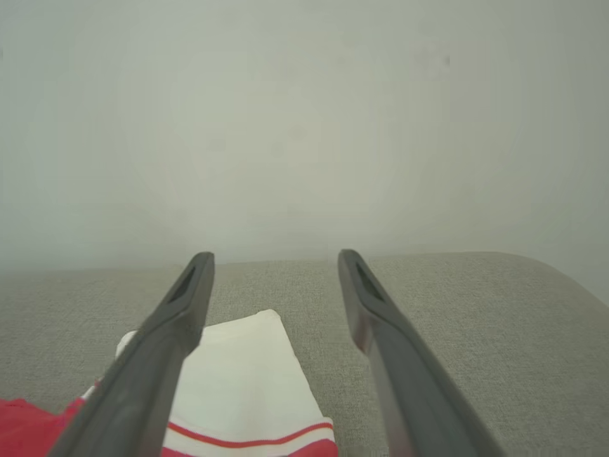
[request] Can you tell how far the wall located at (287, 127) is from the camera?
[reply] The camera is 44.1 centimeters from the wall located at (287, 127).
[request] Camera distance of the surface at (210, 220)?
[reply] It's roughly 49.5 centimeters from the lens.
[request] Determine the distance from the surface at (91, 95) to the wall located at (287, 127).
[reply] It comes to 26.5 centimeters.
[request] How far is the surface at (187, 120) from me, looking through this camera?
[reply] I'd say 43.1 centimeters.
